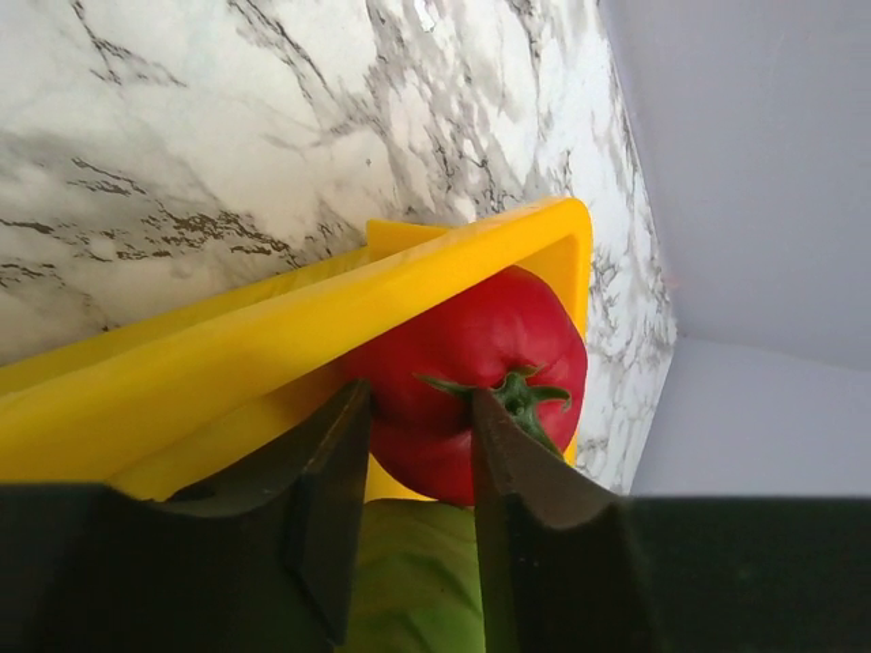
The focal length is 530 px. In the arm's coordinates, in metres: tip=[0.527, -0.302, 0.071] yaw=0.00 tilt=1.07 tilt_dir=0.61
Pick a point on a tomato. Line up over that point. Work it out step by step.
Tomato: pixel (504, 336)
Where the gripper would land: (416, 400)
Offset right in the image ≈ 0.012 m
Offset up in the image ≈ 0.019 m
Image right, in the arm's axes = (cos(yaw), sin(yaw)) = (cos(0.00), sin(0.00)) = (1.000, 0.000)
Image up, in the arm's axes = (-sin(yaw), cos(yaw)) = (0.000, 1.000)
Move = offset right × image right + offset up × image up = 0.012 × (1.000, 0.000) + 0.019 × (0.000, 1.000) = (0.012, 0.019) m
New position = tip + move = (0.527, -0.302) + (0.012, 0.019) = (0.539, -0.283) m
Distance to move = √(0.012² + 0.019²) = 0.022 m
Lined up before moving (within 0.02 m)? 0.022 ≥ 0.02, so no
